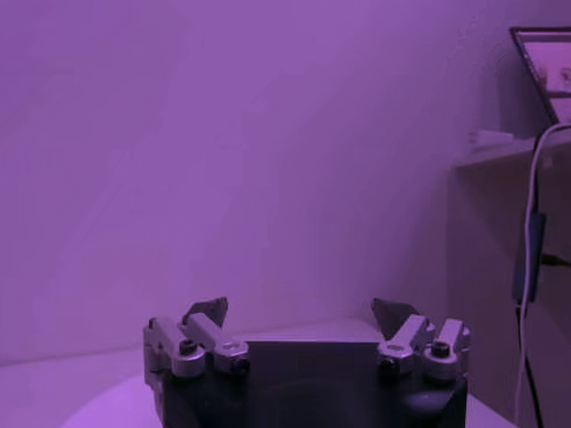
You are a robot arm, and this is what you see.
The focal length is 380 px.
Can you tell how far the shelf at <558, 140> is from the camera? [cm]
58.0cm
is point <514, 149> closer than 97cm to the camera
yes
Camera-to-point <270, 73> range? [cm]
70.9cm
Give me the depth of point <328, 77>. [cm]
74.1cm
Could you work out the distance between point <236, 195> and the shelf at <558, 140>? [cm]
52.6cm
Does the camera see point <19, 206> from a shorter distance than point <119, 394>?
no
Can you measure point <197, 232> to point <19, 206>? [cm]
28.6cm
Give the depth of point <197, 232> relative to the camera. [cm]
67.8cm
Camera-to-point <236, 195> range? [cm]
69.6cm
